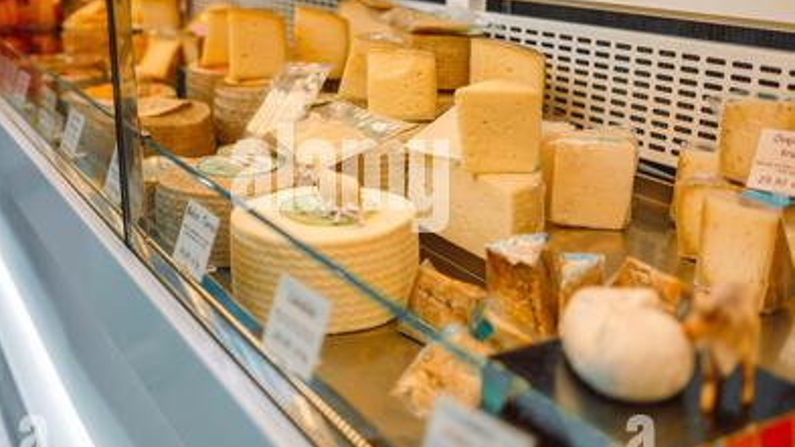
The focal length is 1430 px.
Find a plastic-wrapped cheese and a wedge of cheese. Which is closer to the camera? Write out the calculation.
Plastic-wrapped cheese: at (626, 344), depth ≈ 116.7 cm
Wedge of cheese: at (739, 245), depth ≈ 146.3 cm
Compare the depths: 116.7 < 146.3
Closer to the camera: plastic-wrapped cheese
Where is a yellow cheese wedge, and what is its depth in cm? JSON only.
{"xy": [500, 128], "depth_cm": 164.9}
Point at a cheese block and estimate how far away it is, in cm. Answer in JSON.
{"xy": [332, 241], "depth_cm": 145.2}
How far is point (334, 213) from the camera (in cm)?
152.8
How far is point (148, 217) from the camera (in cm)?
174.2
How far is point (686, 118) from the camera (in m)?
1.808
